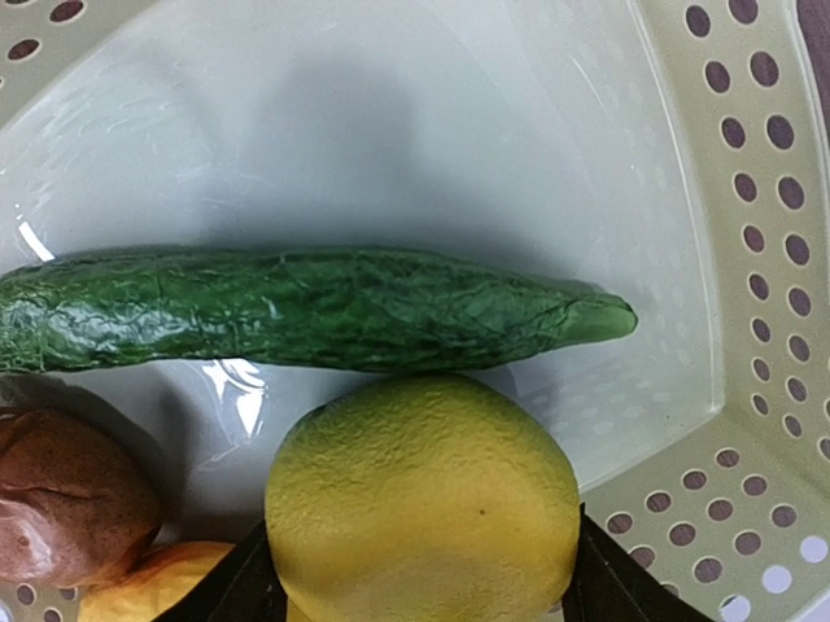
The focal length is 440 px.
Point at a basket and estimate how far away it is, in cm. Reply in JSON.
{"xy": [726, 259], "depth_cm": 10.9}
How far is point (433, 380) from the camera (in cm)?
9.2
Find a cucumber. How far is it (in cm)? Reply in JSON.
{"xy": [298, 311], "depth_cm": 8.3}
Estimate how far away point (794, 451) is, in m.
0.10
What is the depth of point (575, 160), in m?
0.10
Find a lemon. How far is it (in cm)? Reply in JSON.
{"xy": [422, 493], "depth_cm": 7.3}
